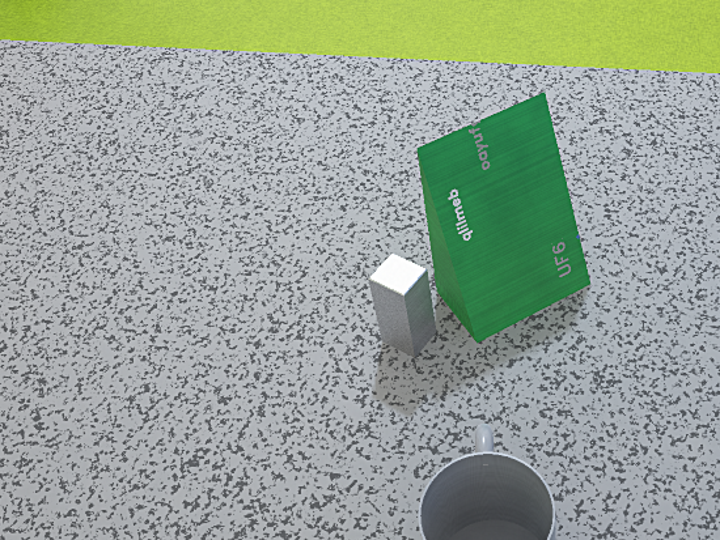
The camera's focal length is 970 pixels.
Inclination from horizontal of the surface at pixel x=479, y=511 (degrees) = 89
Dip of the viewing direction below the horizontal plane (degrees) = 47
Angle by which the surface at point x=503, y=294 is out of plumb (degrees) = 22
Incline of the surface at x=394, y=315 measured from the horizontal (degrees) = 90
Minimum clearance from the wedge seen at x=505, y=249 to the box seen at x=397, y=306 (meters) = 0.019
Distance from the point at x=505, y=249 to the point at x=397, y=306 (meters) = 0.085
